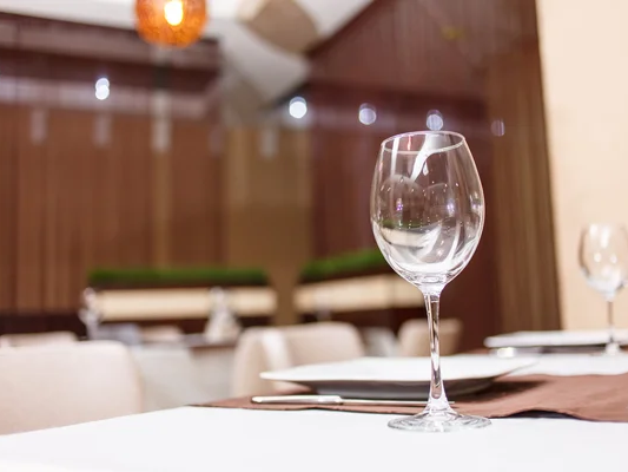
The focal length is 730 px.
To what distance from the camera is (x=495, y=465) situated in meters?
0.40

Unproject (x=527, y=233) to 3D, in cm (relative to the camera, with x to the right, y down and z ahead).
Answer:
(109, -2, 372)

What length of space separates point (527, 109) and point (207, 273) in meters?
3.22

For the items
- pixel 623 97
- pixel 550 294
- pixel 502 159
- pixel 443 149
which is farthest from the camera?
pixel 502 159

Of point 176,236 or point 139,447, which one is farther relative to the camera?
point 176,236

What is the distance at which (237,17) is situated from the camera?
6519mm

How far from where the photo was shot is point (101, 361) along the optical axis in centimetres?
107

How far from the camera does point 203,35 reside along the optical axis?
23.0ft

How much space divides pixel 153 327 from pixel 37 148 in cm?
219

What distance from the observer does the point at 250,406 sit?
740 mm

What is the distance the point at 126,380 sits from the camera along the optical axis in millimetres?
1084

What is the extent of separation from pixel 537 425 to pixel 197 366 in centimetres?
258

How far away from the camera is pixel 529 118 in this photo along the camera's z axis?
147 inches

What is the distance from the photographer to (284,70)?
758 centimetres

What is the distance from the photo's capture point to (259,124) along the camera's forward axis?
7.87 metres

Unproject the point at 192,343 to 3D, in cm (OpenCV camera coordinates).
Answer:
(-52, 46, 309)

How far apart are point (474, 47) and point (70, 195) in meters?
4.08

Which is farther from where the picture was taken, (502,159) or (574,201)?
(502,159)

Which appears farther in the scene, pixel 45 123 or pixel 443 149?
pixel 45 123

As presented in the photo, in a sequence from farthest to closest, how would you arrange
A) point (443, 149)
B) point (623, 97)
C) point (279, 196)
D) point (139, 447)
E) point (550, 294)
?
point (279, 196) → point (550, 294) → point (623, 97) → point (443, 149) → point (139, 447)

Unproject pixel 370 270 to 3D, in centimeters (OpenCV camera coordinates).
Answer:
(42, 26, 534)

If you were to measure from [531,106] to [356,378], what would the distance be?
3.23 metres

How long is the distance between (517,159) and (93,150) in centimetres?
446
